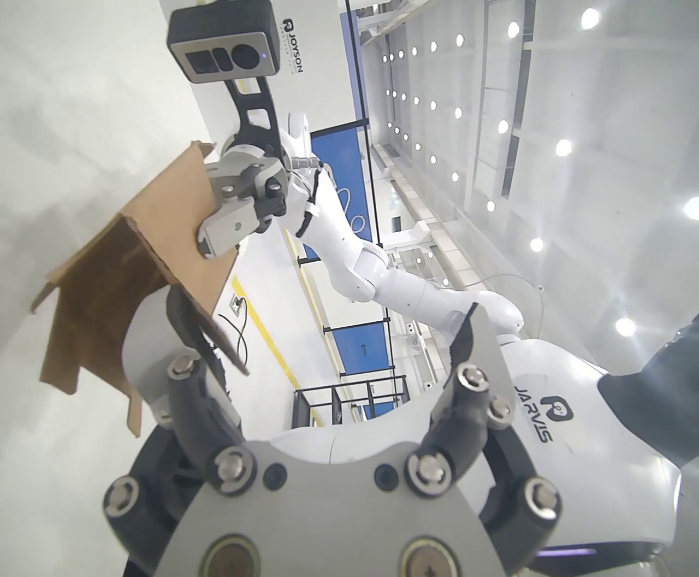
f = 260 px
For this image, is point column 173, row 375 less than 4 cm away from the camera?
no

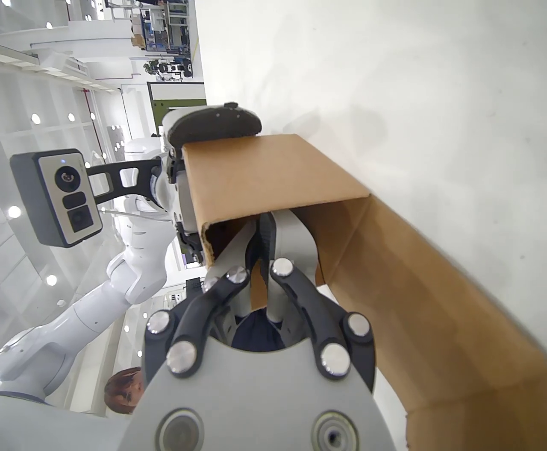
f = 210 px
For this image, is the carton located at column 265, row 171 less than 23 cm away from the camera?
yes

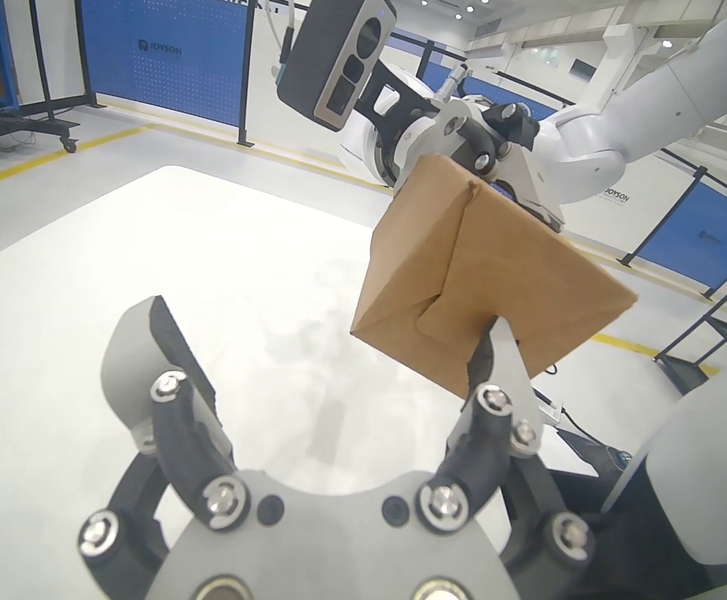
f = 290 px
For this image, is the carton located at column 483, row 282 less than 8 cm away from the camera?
no

